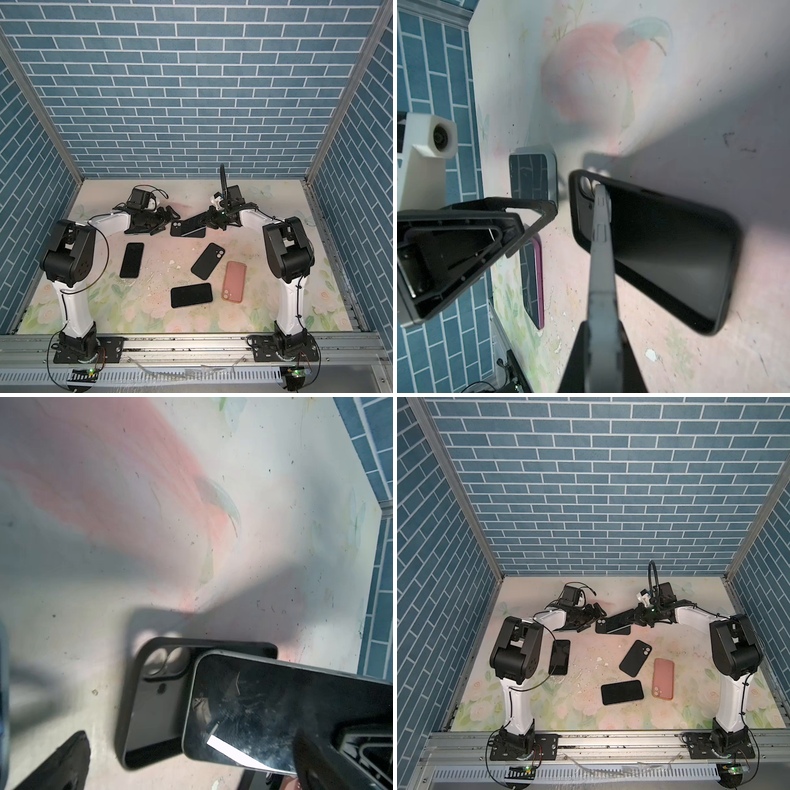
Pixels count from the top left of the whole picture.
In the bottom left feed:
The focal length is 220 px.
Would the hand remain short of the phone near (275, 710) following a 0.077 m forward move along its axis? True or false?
false
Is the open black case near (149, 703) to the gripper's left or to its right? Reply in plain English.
I'd say left.
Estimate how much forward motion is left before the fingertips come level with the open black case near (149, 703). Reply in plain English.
Around 0.038 m to go.
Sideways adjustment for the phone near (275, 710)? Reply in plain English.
It comes to 0.057 m to the right.
